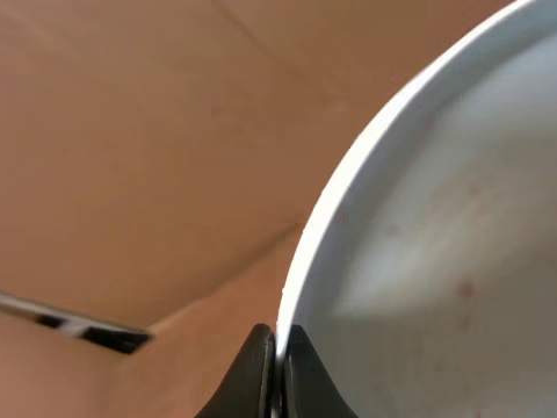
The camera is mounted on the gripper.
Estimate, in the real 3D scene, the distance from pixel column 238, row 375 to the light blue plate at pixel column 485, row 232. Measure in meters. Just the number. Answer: 0.089
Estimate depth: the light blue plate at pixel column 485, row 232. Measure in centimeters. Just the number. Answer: 11.5
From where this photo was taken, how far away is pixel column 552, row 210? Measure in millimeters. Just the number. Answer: 122
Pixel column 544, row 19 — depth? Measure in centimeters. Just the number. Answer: 9.9
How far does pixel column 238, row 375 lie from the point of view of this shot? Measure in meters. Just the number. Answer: 0.067
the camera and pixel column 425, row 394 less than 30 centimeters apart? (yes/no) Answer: yes
